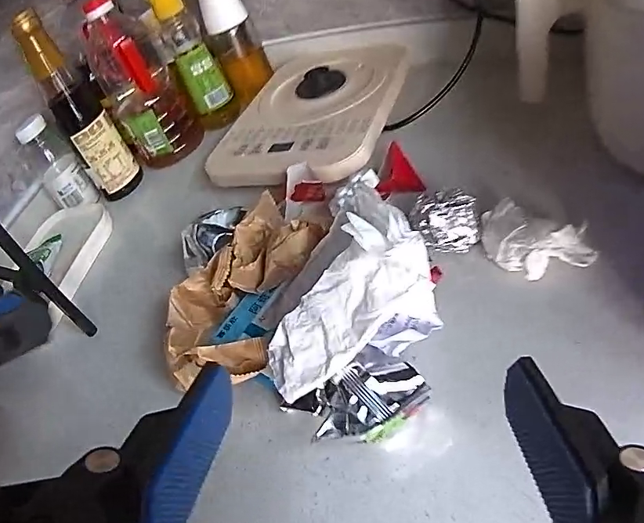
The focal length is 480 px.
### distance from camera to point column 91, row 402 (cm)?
34.0 centimeters

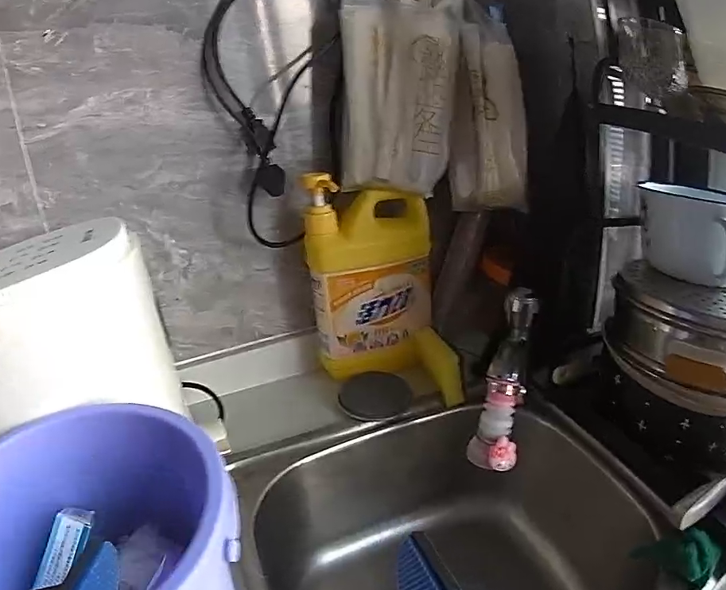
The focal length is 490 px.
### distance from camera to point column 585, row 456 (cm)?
44.8 centimeters

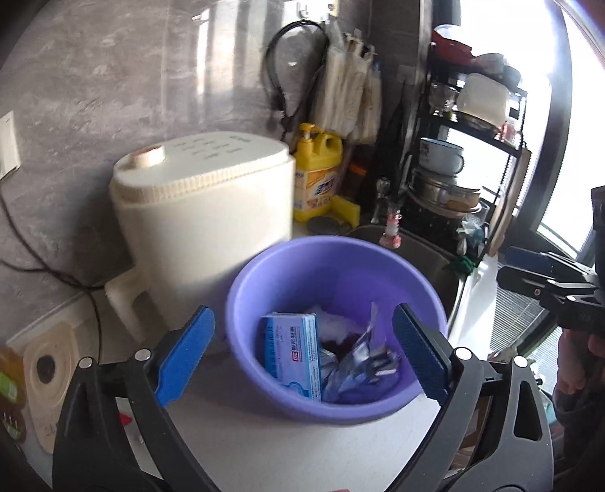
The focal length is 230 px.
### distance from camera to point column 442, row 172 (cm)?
53.8 centimeters

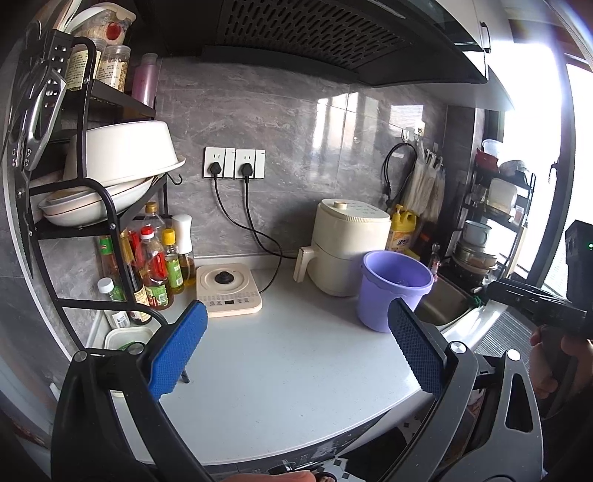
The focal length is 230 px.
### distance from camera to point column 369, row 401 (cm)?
34.5 centimeters

